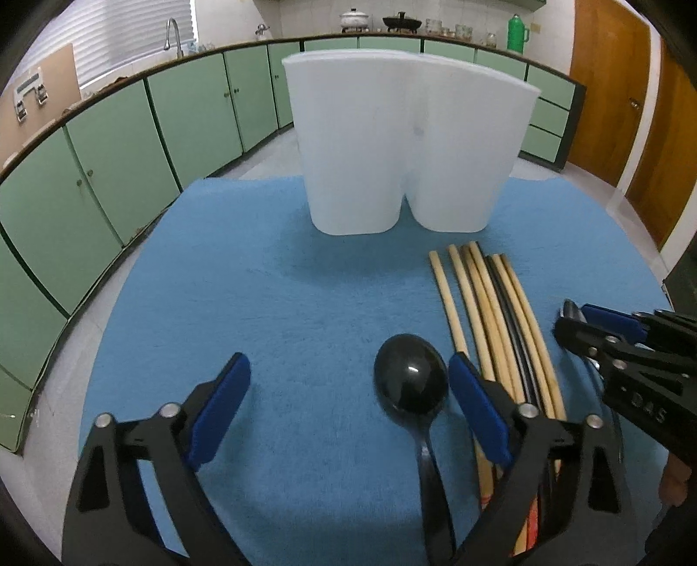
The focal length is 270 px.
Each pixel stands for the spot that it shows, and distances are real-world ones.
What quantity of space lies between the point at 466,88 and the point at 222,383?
0.567 feet

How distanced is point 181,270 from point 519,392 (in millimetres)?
235

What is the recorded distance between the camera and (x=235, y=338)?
0.14 meters

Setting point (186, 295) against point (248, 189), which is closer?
point (186, 295)

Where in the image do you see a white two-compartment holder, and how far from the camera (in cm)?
(405, 144), 12.7 cm

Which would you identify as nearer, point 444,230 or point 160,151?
point 444,230

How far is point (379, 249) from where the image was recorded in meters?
0.18

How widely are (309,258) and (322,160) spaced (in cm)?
6.6

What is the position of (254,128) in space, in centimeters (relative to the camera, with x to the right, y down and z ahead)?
(-62.5, -102.5, 145.0)

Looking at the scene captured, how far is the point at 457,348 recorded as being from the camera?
0.427ft

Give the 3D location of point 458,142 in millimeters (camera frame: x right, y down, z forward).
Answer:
(62, -83, 130)

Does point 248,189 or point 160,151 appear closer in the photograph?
point 248,189

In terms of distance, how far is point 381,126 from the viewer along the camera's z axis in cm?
11.6

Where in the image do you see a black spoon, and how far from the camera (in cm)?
[412, 379], 10.9 cm

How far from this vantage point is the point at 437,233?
189 millimetres

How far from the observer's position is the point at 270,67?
131.2cm

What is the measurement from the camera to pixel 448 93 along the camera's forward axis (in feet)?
0.34

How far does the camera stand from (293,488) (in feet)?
0.30

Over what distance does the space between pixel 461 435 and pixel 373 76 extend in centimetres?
16.8
